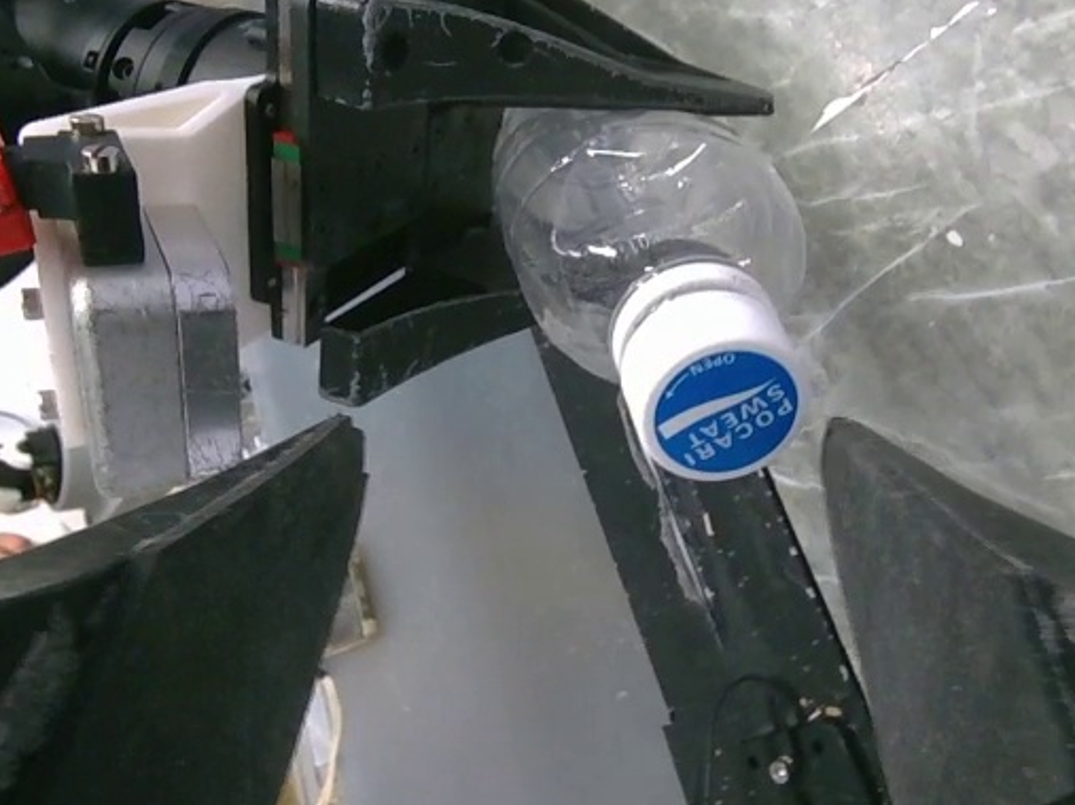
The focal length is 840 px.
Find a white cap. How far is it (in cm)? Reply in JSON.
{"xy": [702, 350], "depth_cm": 13.0}
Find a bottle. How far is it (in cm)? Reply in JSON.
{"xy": [651, 227], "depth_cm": 17.2}
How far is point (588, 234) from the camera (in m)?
0.179
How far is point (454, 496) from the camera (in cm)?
58.5
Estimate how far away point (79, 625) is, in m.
0.072
